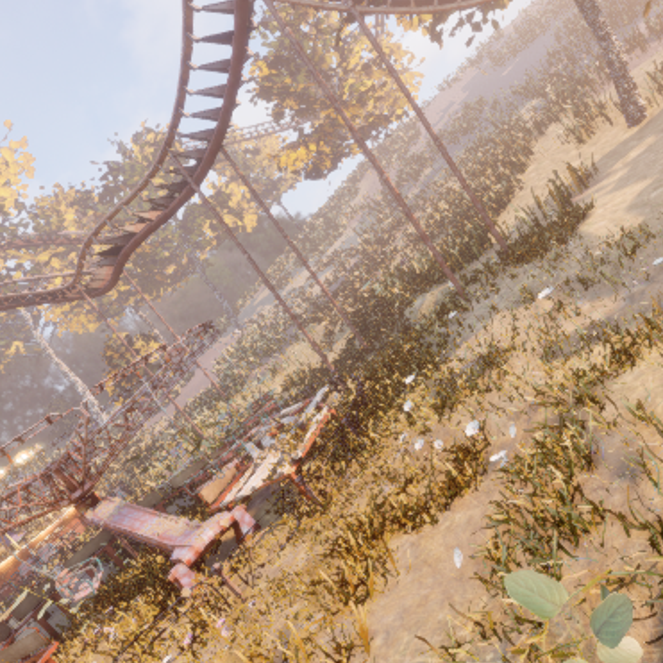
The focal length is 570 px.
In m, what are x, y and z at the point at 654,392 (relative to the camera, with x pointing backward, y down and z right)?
(-5.24, 0.61, 3.21)

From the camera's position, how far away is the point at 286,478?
12.3m

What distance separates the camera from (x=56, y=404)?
6667cm

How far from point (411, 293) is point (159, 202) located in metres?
9.67

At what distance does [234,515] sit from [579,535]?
27.3ft

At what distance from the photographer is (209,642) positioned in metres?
8.28

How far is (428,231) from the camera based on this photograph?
113 feet

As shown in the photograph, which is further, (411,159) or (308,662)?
(411,159)

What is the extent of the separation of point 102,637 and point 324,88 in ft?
42.5

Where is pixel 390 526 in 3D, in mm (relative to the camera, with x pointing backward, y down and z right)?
(-7848, 2761, 853)

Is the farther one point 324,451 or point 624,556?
point 324,451

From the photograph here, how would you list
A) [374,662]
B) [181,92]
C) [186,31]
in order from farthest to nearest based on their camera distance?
[181,92] → [186,31] → [374,662]

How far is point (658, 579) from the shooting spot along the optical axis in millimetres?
3355

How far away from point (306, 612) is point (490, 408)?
3950mm

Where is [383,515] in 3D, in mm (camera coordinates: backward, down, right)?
(-7609, 2523, 729)

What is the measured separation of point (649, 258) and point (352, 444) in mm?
6506

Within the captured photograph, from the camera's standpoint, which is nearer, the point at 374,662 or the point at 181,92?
the point at 374,662

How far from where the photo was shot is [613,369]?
247 inches

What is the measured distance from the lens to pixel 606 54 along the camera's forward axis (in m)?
21.2

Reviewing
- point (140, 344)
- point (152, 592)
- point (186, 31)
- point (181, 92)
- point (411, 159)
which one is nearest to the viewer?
point (152, 592)

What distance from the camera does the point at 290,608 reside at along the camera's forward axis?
24.7 ft

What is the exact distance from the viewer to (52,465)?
14437 millimetres

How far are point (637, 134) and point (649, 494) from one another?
20.7 meters
